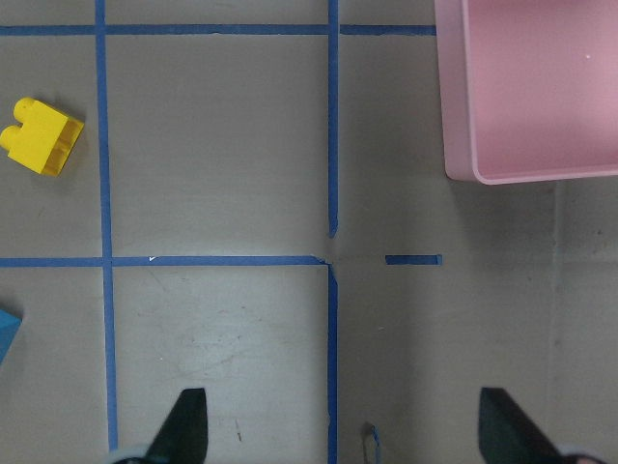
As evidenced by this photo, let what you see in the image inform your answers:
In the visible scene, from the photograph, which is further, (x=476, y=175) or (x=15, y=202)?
(x=15, y=202)

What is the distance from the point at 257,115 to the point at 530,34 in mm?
294

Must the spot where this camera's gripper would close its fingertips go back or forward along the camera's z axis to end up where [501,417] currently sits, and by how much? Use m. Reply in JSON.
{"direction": "back", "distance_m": 0.032}

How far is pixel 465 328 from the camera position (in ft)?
1.59

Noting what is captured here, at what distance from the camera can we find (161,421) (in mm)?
488

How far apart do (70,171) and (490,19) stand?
1.516 ft

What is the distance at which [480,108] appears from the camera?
1.522 feet

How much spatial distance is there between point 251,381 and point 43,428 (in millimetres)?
233

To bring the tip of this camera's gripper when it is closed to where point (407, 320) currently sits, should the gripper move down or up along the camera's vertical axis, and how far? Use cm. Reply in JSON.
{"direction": "down", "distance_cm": 3.6}

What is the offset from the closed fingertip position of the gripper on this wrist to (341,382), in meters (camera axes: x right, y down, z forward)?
(0.020, 0.104, 0.326)

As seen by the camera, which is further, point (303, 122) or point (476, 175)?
point (303, 122)

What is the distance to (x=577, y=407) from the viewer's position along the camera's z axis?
490 millimetres

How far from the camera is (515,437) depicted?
11.9cm

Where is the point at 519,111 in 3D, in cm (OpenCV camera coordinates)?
(21.7, -12.7, 46.5)

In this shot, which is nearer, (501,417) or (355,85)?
(501,417)

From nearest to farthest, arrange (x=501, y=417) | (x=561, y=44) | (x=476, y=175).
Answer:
(x=501, y=417), (x=476, y=175), (x=561, y=44)

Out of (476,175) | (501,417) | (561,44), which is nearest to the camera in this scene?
(501,417)

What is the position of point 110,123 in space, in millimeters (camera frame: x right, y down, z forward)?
(-209, -115, 467)

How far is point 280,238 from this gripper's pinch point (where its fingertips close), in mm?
323

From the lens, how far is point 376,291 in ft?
1.57

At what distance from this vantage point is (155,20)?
1.510ft

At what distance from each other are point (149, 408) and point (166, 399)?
0.85 inches

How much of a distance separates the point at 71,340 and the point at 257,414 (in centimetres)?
21.5

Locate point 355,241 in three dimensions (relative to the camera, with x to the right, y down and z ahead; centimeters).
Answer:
(4.7, 0.8, 47.6)

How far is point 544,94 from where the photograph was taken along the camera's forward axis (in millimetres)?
464

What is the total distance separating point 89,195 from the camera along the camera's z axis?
0.47 m

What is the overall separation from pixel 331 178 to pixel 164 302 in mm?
222
